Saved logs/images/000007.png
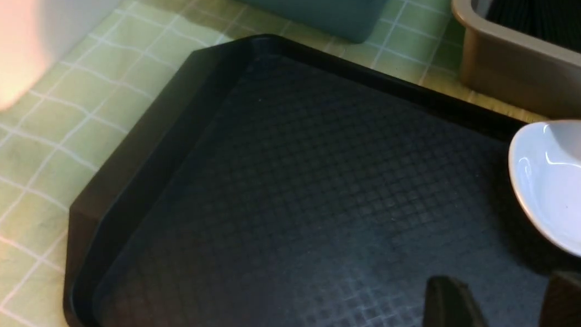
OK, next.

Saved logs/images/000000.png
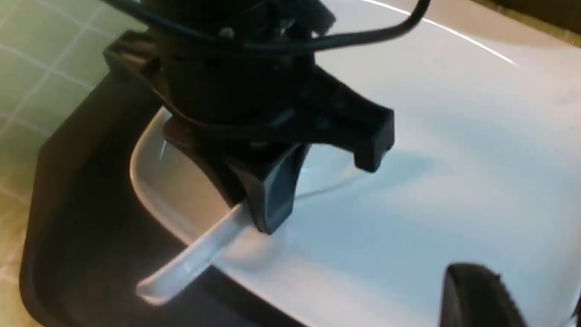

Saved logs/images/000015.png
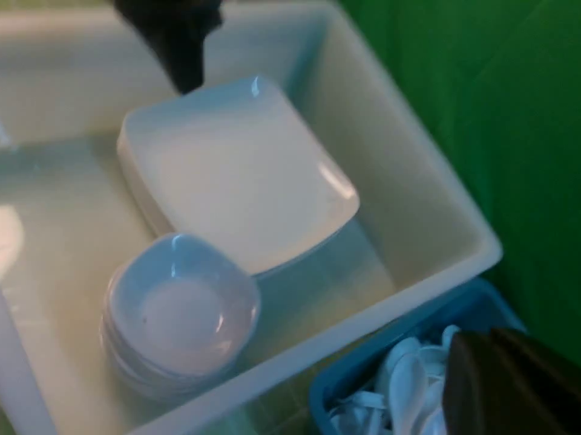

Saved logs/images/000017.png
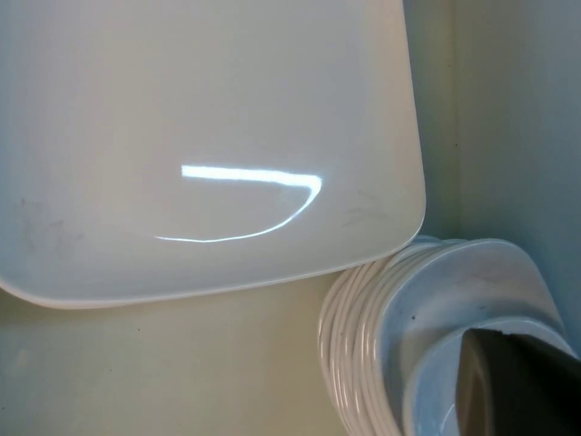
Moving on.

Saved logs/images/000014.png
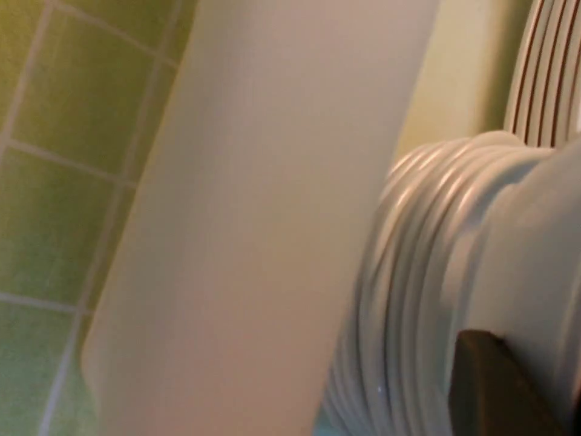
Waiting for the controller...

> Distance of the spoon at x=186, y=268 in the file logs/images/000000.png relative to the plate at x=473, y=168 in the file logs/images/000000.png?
The distance is about 18.0 cm.
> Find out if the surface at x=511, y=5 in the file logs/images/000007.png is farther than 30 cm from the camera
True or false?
true
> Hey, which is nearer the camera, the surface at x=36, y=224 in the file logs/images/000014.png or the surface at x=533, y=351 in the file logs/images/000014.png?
The surface at x=533, y=351 in the file logs/images/000014.png is closest.
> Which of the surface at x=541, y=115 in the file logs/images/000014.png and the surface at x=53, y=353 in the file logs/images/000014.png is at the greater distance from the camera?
It's the surface at x=541, y=115 in the file logs/images/000014.png.
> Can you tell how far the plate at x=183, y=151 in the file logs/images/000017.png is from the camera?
Roughly 27.2 cm.
